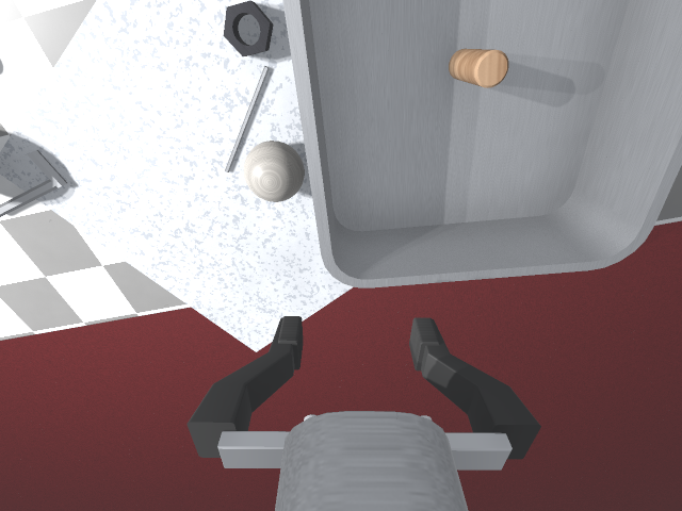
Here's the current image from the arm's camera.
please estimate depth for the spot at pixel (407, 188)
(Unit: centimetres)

26.8 cm.

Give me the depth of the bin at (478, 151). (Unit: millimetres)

253 mm.

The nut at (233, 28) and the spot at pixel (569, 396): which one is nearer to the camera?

The nut at (233, 28).

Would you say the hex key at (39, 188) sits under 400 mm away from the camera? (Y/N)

Y.

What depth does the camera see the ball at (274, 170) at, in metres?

0.221 m.

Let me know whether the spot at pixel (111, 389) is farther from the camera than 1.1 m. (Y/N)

Y.

